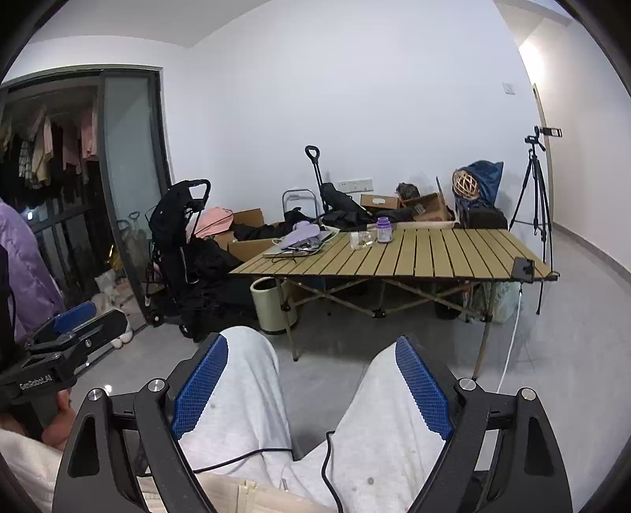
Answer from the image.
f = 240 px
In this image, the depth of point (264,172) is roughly 1.92 m.
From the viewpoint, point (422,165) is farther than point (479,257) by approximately 0.77 m.
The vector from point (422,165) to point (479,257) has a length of 1.03 m.
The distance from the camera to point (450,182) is 1.38 m.
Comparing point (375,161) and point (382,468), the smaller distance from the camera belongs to point (382,468).
